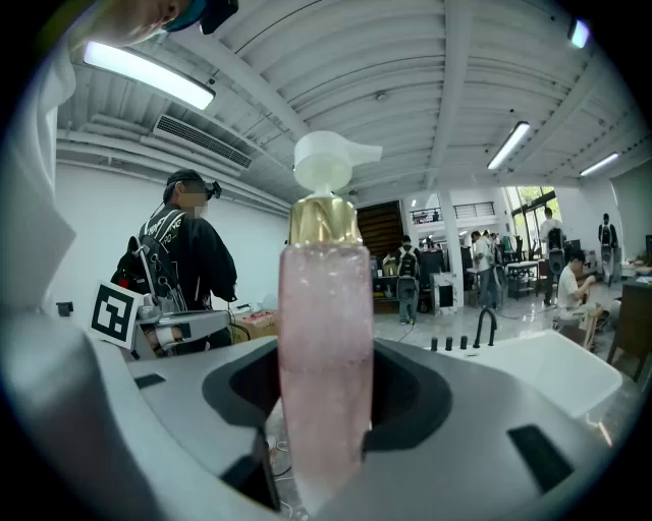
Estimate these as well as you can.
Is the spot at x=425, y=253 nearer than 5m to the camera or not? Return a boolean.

True

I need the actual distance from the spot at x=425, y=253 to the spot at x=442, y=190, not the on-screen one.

1.47m

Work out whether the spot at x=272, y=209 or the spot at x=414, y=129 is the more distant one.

The spot at x=272, y=209

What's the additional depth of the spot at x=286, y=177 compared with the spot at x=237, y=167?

0.81m

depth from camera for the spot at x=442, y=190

2.77m

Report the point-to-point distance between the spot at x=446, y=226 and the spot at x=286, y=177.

3.37m

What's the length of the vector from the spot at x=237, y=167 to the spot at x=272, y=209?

1.26m

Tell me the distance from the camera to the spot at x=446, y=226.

2.79m

